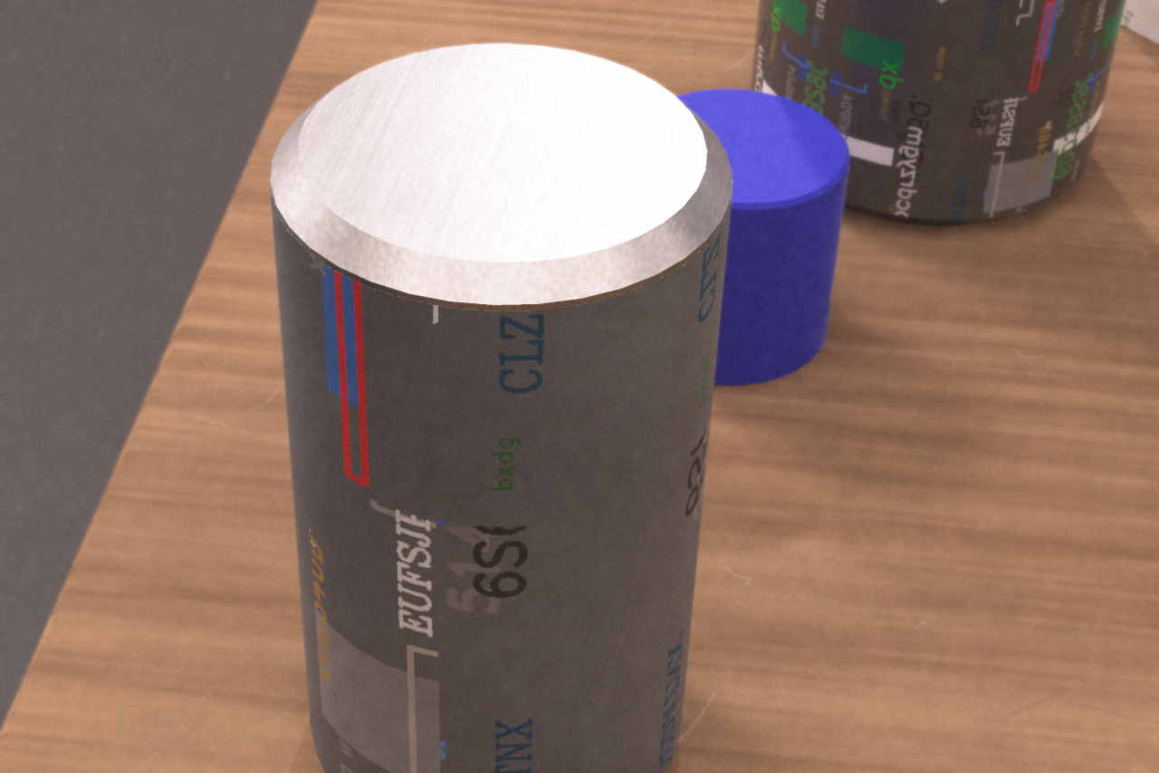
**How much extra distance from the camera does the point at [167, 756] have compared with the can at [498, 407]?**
8.0 cm more distance.

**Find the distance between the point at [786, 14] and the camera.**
Approximately 47.8 cm.

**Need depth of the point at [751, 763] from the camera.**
Estimated at 35.8 cm.

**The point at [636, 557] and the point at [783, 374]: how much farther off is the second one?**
Depth difference is 14.0 cm.

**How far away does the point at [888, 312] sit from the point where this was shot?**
Approximately 46.5 cm.

